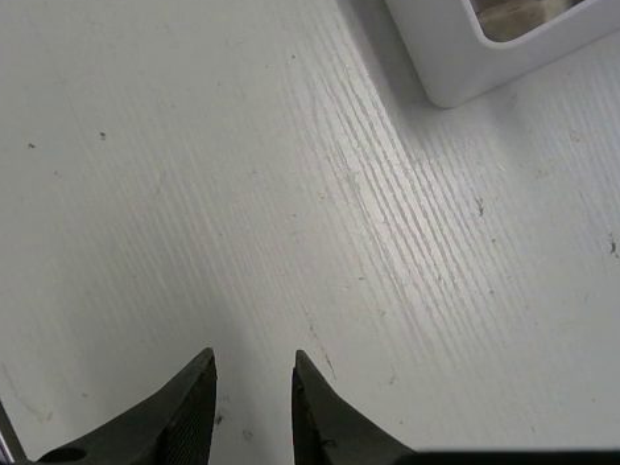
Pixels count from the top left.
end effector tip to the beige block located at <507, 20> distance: 6.0 in.
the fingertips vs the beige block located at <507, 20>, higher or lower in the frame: Lower.
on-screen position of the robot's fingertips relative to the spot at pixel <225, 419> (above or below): Above.
